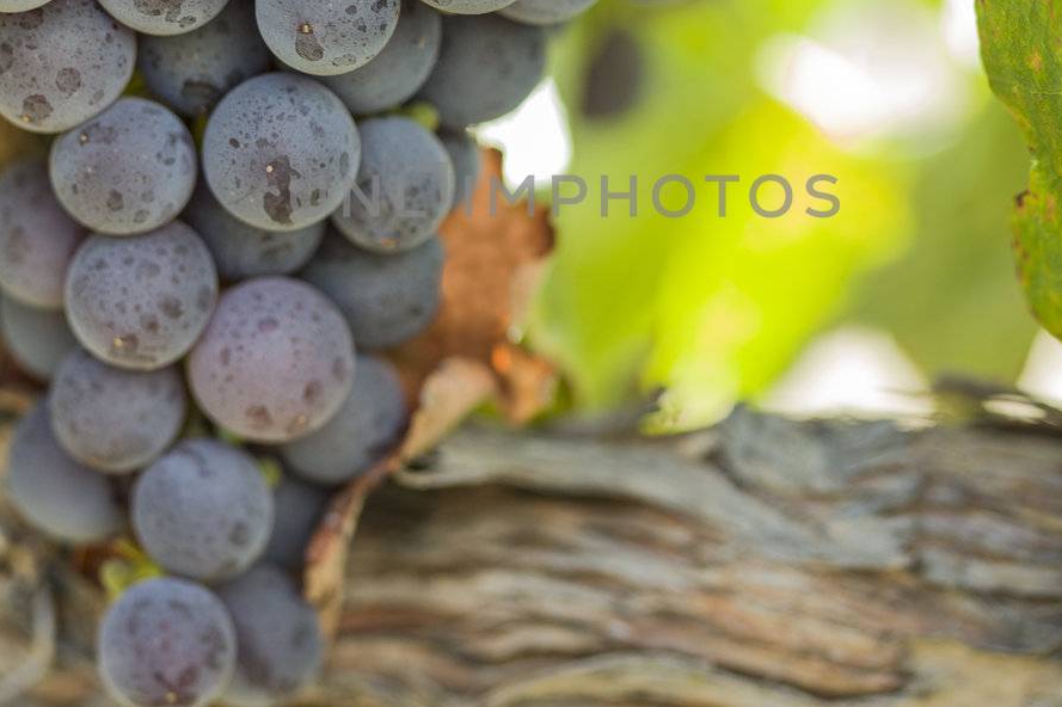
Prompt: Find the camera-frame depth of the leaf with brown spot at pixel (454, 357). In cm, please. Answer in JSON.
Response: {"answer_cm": 27.5}

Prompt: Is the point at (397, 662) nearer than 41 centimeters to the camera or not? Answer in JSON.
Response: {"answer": true}

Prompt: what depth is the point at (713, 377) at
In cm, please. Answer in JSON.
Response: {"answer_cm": 39.8}

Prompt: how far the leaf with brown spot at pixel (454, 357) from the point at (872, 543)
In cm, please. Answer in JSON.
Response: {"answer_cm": 4.9}

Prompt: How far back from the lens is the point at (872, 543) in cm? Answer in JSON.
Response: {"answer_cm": 28.1}

